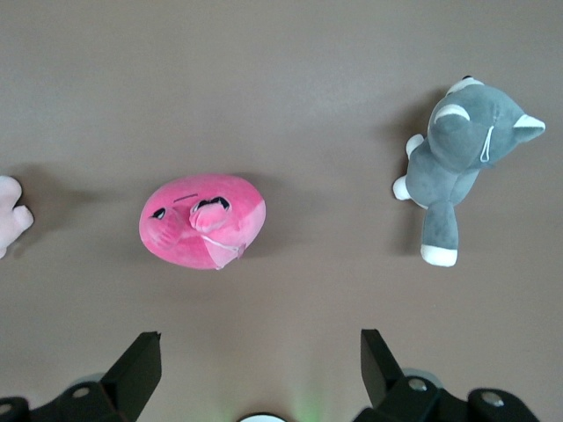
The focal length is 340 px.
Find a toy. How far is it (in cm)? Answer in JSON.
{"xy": [16, 220], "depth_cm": 56.4}
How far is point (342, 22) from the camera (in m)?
0.528
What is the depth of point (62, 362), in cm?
66.8
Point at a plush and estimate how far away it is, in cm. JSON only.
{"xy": [200, 221], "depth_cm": 40.5}
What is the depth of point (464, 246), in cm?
61.8
